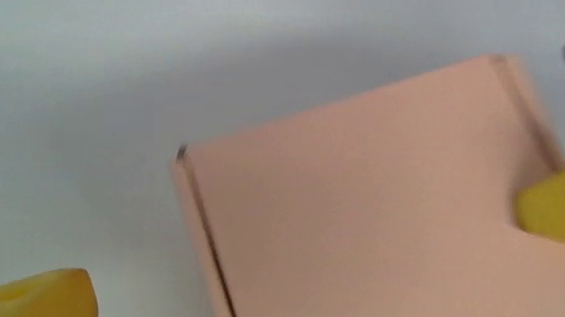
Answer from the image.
Input: I need the distance between the fingertips and the box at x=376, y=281. I need it in cm. Use a full sentence.
Output: The Euclidean distance from the gripper fingertips to the box is 9.5 centimetres.
